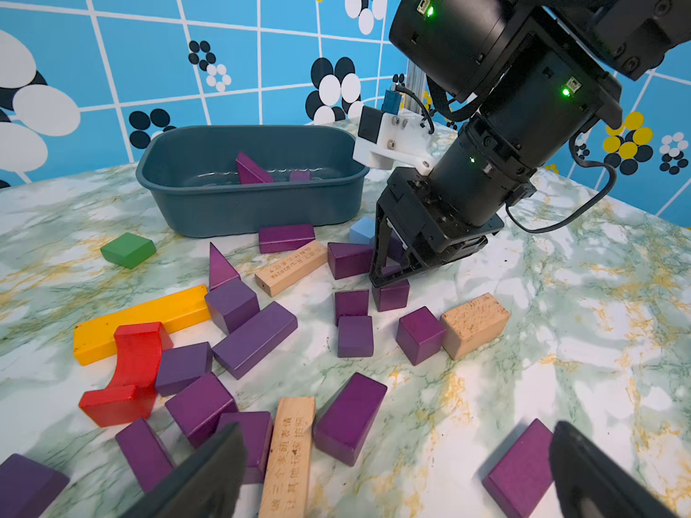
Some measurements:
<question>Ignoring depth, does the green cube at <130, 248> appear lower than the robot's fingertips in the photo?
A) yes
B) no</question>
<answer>B</answer>
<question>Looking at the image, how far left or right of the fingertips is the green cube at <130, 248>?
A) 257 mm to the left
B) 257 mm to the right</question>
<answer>A</answer>
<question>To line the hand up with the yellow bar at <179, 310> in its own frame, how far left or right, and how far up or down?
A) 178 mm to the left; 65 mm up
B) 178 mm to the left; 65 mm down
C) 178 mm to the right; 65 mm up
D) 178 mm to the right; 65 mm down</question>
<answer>B</answer>
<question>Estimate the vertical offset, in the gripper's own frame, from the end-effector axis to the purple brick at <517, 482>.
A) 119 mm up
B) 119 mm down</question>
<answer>B</answer>
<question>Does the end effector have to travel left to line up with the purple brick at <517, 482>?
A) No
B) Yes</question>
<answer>A</answer>
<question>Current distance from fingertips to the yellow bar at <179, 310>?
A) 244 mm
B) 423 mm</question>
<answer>A</answer>
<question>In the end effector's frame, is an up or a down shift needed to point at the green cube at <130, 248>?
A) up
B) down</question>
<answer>B</answer>
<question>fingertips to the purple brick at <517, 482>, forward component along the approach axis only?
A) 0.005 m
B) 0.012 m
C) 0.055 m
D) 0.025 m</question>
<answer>C</answer>
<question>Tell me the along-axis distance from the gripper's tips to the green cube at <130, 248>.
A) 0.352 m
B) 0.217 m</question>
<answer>B</answer>
